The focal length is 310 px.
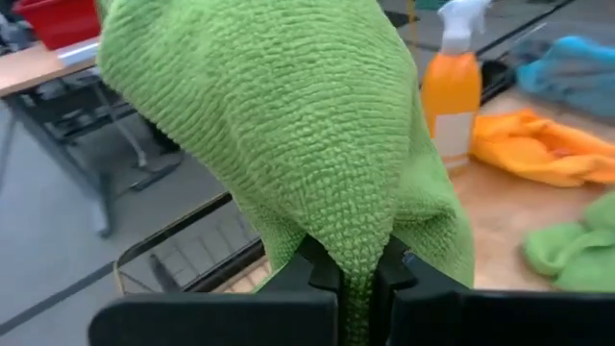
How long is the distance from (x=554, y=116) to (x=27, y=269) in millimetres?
2425

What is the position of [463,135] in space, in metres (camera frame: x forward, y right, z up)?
(0.445, 0.221, 0.058)

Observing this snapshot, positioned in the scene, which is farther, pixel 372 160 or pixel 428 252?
pixel 428 252

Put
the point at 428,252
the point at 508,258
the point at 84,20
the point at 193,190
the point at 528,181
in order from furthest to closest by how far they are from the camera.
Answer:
1. the point at 193,190
2. the point at 84,20
3. the point at 528,181
4. the point at 508,258
5. the point at 428,252

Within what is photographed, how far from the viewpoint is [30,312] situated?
1.516 metres

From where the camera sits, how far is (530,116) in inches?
19.63

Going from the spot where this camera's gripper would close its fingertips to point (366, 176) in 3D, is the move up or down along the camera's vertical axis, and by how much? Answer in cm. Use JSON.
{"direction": "up", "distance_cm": 1.9}

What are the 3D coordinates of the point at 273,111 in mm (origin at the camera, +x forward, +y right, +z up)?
(80, -9, 17)

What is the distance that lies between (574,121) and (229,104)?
70.6cm

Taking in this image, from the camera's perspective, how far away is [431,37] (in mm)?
3099

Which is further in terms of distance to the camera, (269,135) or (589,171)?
(589,171)

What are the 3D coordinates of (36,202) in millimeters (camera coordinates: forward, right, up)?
(2176, -1929, -183)

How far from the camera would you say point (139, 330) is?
0.036 meters

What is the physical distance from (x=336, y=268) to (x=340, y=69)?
5.1cm

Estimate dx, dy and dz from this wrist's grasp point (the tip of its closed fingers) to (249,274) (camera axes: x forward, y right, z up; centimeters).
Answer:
(32.2, -9.4, -11.7)

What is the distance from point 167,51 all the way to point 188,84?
11 mm

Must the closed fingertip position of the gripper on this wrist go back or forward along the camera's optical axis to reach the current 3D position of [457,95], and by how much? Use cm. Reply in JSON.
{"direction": "forward", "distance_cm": 30.1}

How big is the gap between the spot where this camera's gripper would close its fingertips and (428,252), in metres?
0.035

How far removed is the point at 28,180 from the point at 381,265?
3.215 meters

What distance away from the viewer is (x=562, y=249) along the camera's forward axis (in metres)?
0.370

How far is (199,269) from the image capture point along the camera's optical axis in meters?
0.448

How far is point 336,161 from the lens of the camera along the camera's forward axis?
7.8 cm

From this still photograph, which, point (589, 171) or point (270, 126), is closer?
point (270, 126)

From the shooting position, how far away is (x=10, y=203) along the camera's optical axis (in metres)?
2.213

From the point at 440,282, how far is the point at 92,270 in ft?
6.781

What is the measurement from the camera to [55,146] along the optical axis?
1898mm

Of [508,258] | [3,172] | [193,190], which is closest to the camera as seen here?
[508,258]
